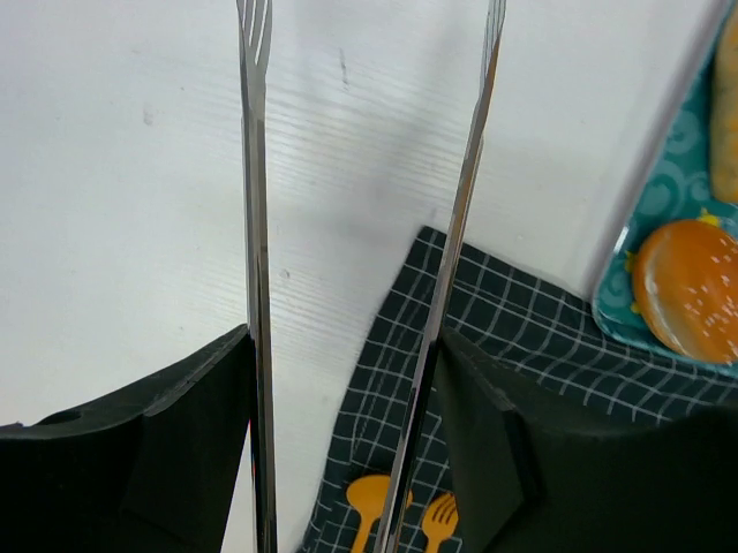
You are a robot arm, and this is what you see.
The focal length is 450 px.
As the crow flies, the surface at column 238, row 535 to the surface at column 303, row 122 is 27.4 cm.
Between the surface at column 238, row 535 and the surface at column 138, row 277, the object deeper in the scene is the surface at column 238, row 535.
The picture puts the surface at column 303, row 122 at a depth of 23.9 cm.
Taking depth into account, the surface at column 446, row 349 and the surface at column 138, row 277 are 20.6 cm apart.
